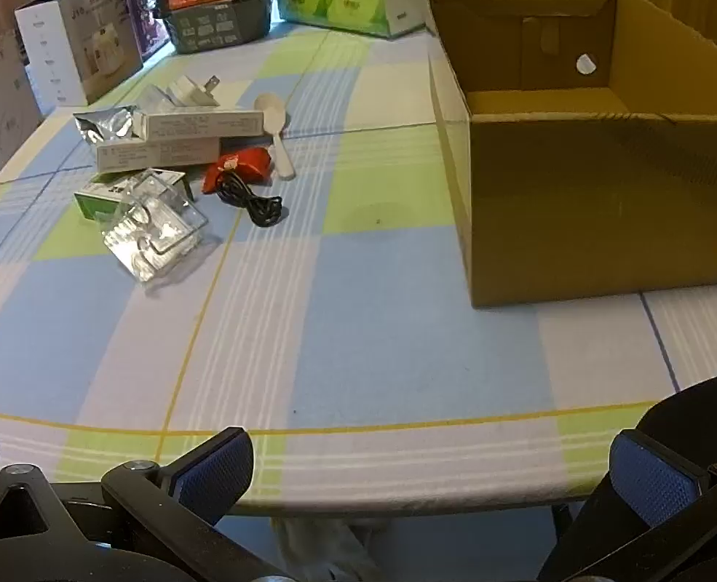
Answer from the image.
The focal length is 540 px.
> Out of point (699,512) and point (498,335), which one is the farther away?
point (498,335)
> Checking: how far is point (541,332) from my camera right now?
12.5 in
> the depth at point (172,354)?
13.8 in
